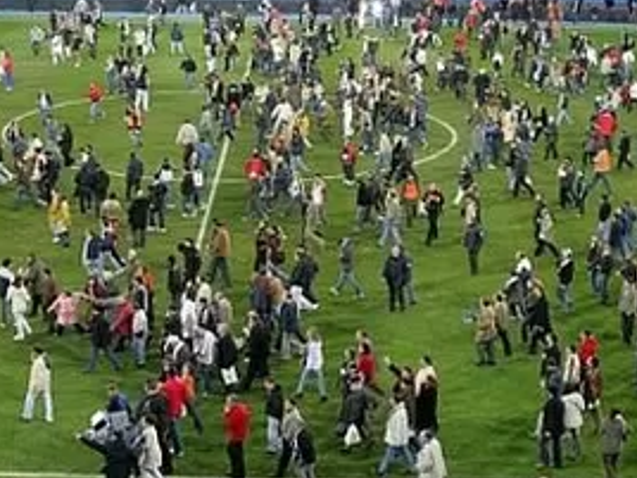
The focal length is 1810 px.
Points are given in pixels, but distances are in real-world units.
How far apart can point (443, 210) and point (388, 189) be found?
192cm

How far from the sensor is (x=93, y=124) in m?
48.0

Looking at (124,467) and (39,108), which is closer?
(124,467)

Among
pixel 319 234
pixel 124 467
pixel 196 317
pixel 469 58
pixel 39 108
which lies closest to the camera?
pixel 124 467

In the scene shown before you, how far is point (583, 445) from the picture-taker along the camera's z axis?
26.6 metres

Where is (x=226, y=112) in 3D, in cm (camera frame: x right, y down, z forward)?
(-231, -318, 4548)

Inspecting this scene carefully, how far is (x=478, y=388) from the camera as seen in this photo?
2883 cm

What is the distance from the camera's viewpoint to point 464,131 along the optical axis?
158 ft

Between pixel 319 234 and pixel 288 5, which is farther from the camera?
pixel 288 5

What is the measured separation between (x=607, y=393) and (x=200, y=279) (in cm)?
826

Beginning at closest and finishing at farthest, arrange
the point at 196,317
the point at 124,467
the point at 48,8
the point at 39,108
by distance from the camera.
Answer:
the point at 124,467 → the point at 196,317 → the point at 39,108 → the point at 48,8

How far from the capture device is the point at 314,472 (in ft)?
83.2

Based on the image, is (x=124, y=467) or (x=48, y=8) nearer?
(x=124, y=467)

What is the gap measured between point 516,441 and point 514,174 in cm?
1530

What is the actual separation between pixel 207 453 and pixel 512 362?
6.28 m

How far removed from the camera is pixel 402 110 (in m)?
46.0

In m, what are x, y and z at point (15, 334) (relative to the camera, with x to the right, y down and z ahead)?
(-5.16, 1.62, 30.83)

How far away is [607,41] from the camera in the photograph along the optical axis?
65.1 m

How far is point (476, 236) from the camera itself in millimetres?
34744

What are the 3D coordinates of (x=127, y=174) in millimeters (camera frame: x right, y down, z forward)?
(-4271, -1432, 40276)

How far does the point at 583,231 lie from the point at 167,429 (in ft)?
51.0

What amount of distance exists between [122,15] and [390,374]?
4281cm

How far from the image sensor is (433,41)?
61.1 metres
